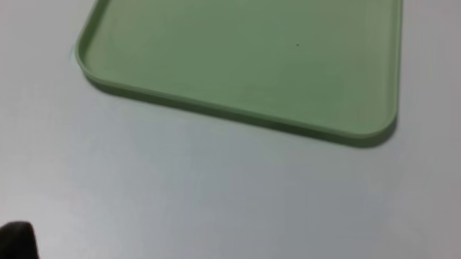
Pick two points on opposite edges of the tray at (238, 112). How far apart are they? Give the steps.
True span ≈ 26.4 cm
Opposite edges: (89, 19), (400, 31)
Span in pixels = sqrt((400 - 89)^2 + (31 - 19)^2) = 311 px
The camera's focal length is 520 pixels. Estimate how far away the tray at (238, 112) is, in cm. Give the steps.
Distance from the camera = focal length * true span / span in pixels = 520 * 26.4 / 311 = 44.1 cm
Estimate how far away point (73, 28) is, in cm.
44.4
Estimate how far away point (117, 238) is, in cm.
35.3
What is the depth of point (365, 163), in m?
0.392
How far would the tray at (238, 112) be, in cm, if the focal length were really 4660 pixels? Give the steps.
Distance from the camera = focal length * true span / span in pixels = 4660 * 26.4 / 311 = 395.6 cm
